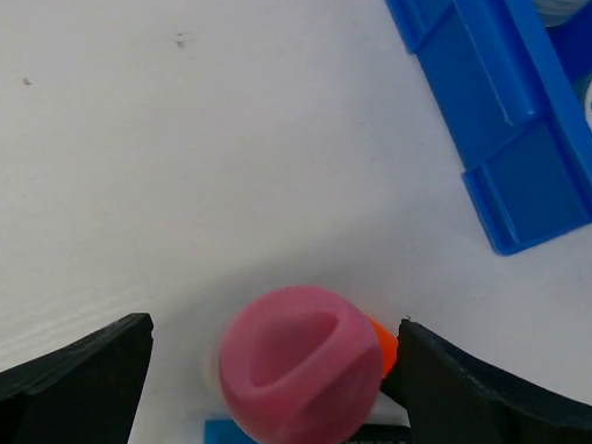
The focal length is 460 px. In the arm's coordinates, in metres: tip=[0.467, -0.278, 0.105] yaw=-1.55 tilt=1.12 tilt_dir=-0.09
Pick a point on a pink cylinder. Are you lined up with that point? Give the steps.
Pink cylinder: pixel (296, 386)
Where the gripper would land if lowered vertically: (271, 330)
Offset right in the picture ≈ -0.002 m
Offset up in the picture ≈ -0.017 m
Picture right, in the arm's axes = (cos(yaw), sin(yaw)) = (cos(-1.55), sin(-1.55)) = (0.021, -1.000)
Picture up, in the arm's axes = (-sin(yaw), cos(yaw)) = (1.000, 0.021)
Move = offset right × picture right + offset up × picture up = -0.002 × (0.021, -1.000) + (-0.017) × (1.000, 0.021) = (-0.017, 0.002) m
Target = tip + move = (0.467, -0.278) + (-0.017, 0.002) = (0.450, -0.276) m
Distance to move = √((-0.017)² + 0.002²) = 0.017 m
Lined up (within 0.02 m)? 0.017 < 0.02, so yes
